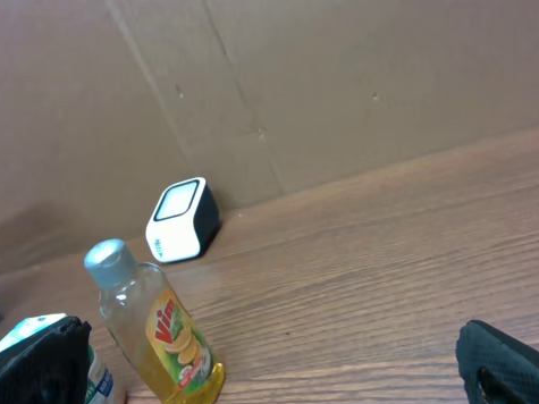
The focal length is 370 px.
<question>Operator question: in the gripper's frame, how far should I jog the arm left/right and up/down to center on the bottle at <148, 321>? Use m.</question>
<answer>left by 0.103 m, down by 0.126 m</answer>
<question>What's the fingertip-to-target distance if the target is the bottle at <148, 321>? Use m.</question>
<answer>about 0.216 m</answer>
